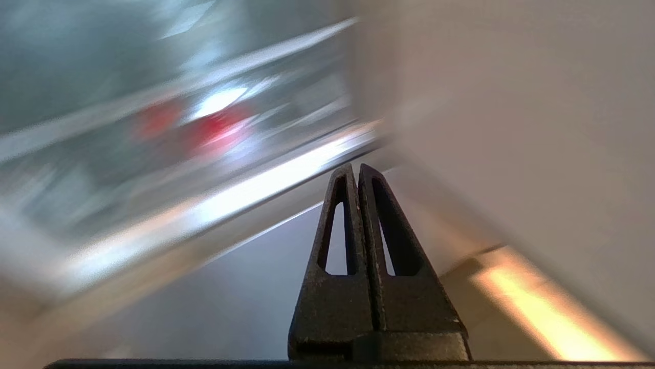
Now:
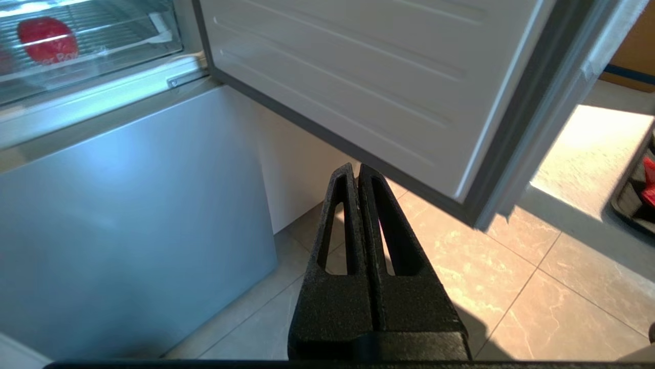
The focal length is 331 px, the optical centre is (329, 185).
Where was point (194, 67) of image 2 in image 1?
[358, 144]
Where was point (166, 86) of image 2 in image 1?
[325, 168]
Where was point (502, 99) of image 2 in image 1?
out of view
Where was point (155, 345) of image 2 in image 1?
out of view
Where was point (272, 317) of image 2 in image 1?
out of view
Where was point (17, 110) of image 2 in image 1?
[183, 208]
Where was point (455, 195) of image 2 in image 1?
out of view
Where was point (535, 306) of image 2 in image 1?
out of view
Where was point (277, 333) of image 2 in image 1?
out of view
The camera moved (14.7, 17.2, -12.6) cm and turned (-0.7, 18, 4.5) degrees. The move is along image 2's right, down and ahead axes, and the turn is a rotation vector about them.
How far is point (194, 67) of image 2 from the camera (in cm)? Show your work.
Same point in image 1: (358, 144)
Lens distortion: small
With the camera's turn undone = (358, 144) rotated by (0.7, -18, -4.5) degrees = (249, 141)
Shift in y = 141 - 67 = 74 px
Pixels from centre = 141 - 185 = -44 px
Depth = (focal length * move down - pixels from centre * move ahead) / shift = (331 * 17.2 - (-44) * (-12.6)) / 74 = (5693.2 - 554.4) / 74 = 5138.8 / 74 = 69.4 cm
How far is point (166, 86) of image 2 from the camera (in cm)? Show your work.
Same point in image 1: (325, 168)
Lens distortion: small
With the camera's turn undone = (325, 168) rotated by (0.7, -18, -4.5) degrees = (215, 167)
Shift in y = 167 - 86 = 81 px
Pixels from centre = 167 - 185 = -18 px
Depth = (focal length * move down - pixels from centre * move ahead) / shift = (331 * 17.2 - (-18) * (-12.6)) / 81 = (5693.2 - 226.8) / 81 = 5466.4 / 81 = 67.5 cm
